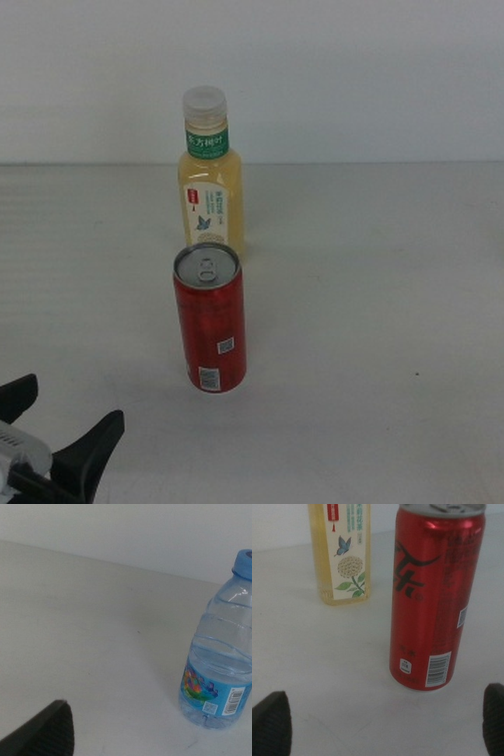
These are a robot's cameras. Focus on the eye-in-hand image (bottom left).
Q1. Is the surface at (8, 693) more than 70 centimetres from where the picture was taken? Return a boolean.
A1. False

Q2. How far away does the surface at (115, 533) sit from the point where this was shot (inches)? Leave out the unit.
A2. 24.0

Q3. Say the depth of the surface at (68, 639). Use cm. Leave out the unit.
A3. 40.9

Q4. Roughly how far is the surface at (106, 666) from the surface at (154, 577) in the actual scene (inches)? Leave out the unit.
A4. 10.5

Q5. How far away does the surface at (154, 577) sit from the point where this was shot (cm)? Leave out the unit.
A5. 59.6

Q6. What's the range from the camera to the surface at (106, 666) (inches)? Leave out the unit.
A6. 14.8

